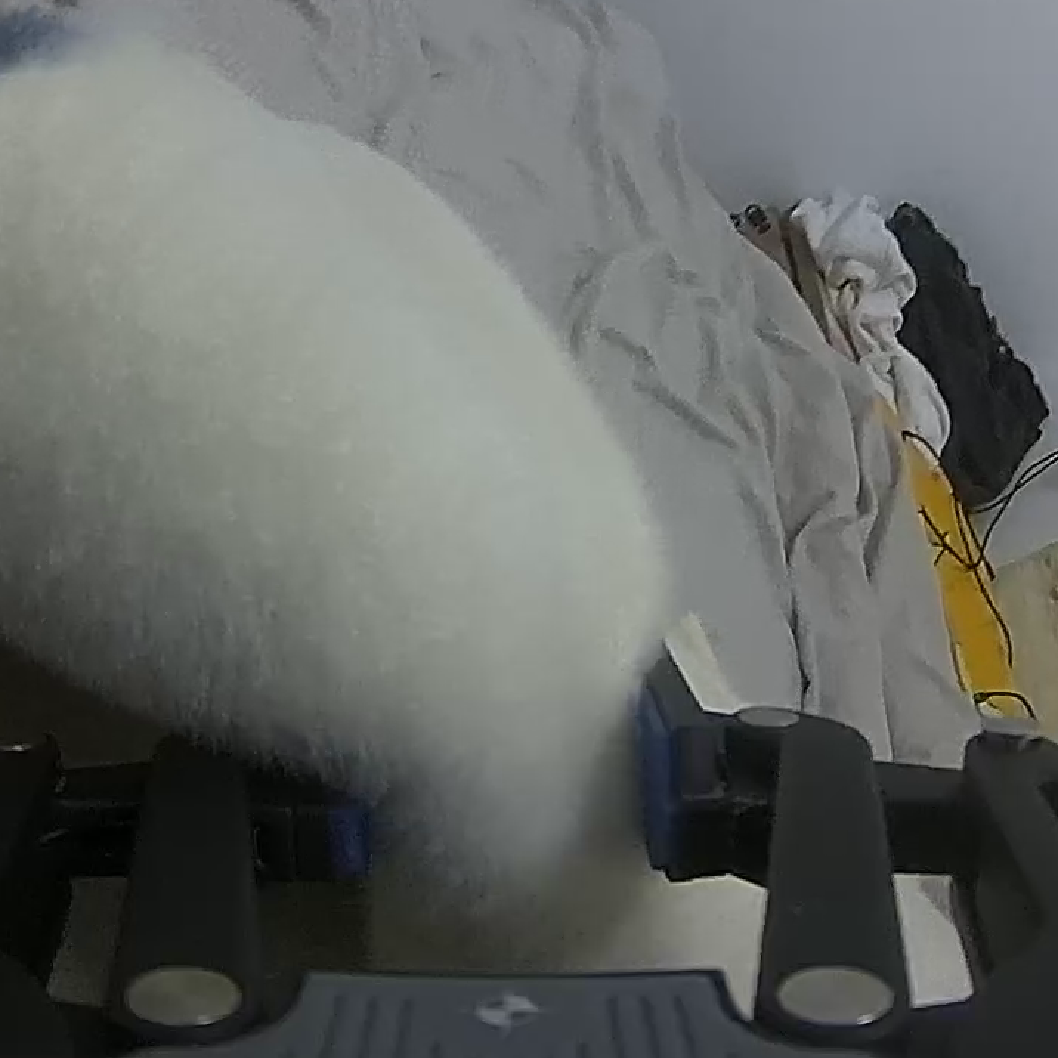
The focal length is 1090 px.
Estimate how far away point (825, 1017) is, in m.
0.057
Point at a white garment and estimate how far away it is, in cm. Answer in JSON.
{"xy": [863, 266], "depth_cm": 138.2}
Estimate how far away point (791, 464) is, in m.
0.875
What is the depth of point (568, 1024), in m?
0.058
